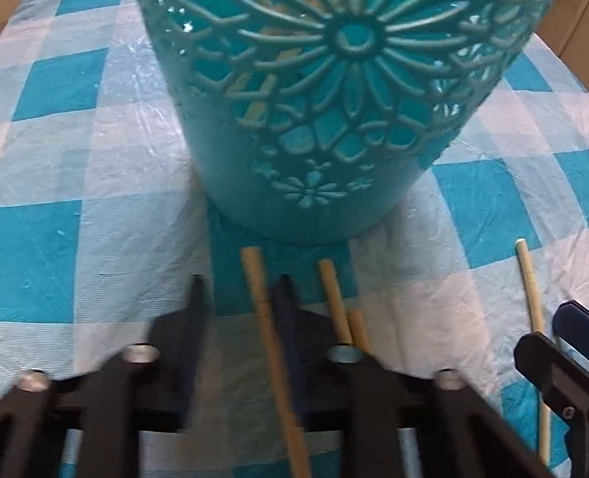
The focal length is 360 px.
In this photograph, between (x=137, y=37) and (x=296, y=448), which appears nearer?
(x=296, y=448)

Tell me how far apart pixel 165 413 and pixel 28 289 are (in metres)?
0.097

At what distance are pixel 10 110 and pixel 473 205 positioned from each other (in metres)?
0.261

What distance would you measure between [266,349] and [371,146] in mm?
80

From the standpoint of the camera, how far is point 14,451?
0.135 feet

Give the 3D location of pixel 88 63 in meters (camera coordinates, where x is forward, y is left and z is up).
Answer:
(0.168, 0.122, 0.105)

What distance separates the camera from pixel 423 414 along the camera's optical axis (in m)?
0.073

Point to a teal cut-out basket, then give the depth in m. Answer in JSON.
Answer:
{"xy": [330, 41], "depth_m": 0.051}

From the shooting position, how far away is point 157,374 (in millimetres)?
73

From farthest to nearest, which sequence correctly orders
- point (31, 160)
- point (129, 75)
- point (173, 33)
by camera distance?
point (129, 75)
point (31, 160)
point (173, 33)

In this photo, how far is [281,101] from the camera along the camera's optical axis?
0.068 metres

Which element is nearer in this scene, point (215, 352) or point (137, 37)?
point (215, 352)

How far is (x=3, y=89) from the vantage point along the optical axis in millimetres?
152

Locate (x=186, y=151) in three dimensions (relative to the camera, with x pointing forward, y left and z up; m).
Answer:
(0.154, 0.049, 0.040)

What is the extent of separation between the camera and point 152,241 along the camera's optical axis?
13.4 cm

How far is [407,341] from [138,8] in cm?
25.9

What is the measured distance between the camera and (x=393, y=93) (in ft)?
0.202

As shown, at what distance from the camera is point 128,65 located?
0.171 m
